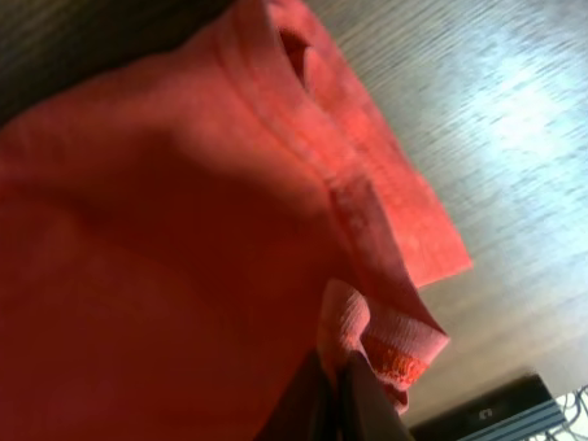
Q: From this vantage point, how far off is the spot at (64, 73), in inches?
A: 5.4
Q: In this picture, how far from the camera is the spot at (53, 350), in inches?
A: 7.5
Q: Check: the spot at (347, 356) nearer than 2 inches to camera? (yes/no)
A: No
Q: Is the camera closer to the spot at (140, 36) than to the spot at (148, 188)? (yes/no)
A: Yes
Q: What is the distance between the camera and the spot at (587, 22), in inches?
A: 5.5
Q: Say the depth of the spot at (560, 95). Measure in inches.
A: 6.2
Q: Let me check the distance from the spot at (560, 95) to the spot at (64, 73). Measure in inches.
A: 7.0
